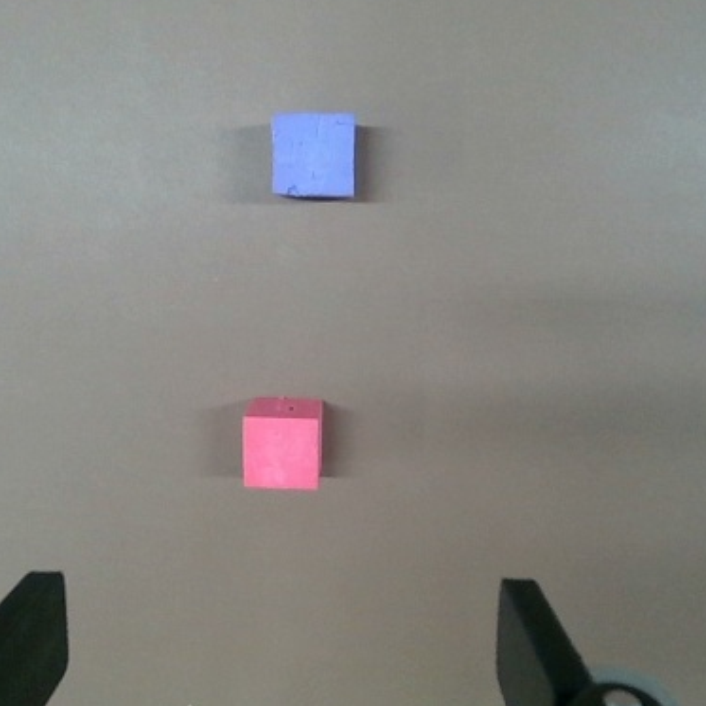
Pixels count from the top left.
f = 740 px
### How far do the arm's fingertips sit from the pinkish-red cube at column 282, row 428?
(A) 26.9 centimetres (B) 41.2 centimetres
B

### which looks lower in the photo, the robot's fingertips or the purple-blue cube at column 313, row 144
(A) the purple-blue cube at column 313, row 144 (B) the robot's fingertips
B

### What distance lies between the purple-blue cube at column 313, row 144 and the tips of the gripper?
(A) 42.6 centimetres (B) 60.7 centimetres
A

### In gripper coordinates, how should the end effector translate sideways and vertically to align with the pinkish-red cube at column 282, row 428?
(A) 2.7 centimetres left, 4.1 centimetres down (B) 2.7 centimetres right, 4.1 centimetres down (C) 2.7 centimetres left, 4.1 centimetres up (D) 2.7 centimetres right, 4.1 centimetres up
A

